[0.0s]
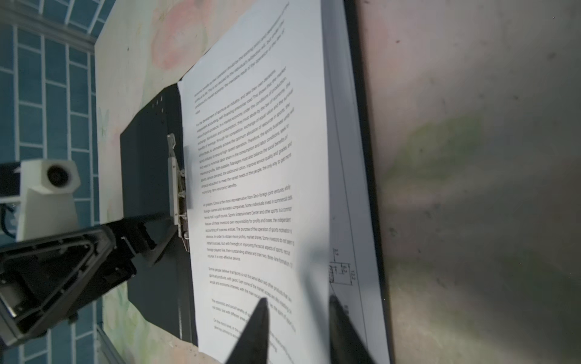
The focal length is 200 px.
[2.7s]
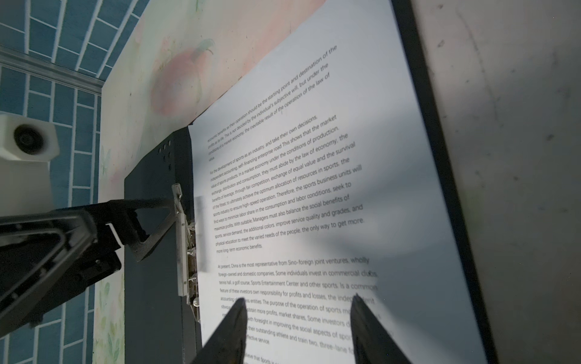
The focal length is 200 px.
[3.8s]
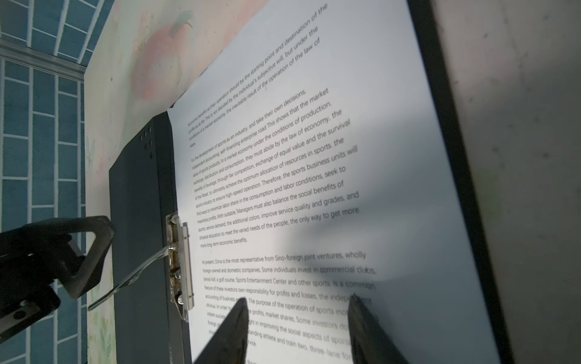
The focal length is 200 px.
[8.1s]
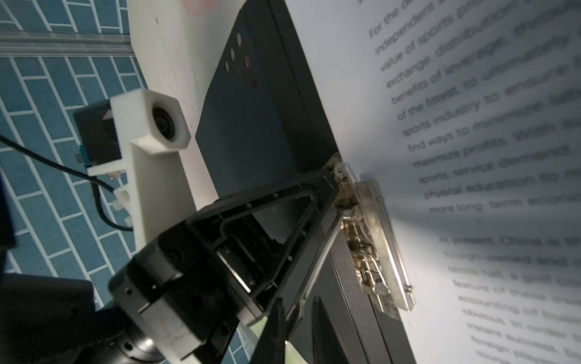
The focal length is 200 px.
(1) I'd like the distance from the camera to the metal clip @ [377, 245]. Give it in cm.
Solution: 11.2
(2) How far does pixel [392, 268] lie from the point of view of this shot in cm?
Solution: 11.0
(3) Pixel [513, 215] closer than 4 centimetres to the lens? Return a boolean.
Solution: false
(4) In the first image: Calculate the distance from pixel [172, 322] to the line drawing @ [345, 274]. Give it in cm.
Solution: 27.3
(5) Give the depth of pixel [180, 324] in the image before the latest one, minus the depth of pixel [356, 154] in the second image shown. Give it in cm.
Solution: 7.8
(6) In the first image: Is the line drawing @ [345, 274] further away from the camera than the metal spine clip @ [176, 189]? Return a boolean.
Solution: false
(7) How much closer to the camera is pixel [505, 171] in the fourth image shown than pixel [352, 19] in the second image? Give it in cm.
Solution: 5.7
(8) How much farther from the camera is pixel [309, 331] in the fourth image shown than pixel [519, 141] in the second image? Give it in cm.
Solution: 15.3
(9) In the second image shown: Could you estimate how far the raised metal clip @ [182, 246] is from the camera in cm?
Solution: 21.2
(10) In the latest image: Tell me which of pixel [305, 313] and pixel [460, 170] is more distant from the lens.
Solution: pixel [305, 313]
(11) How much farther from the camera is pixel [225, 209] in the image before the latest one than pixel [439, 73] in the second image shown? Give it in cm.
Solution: 6.3
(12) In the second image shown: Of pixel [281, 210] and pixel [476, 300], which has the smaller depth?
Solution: pixel [476, 300]
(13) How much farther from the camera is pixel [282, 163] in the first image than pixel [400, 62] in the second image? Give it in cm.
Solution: 4.0
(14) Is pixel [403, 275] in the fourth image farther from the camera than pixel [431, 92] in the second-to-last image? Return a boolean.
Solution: true
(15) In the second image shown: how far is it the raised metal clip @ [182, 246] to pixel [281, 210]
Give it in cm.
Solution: 13.1
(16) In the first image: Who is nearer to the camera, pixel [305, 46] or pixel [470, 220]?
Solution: pixel [470, 220]
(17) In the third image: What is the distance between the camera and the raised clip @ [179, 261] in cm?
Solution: 19.4
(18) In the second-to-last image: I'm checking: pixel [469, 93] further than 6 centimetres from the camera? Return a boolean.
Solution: true
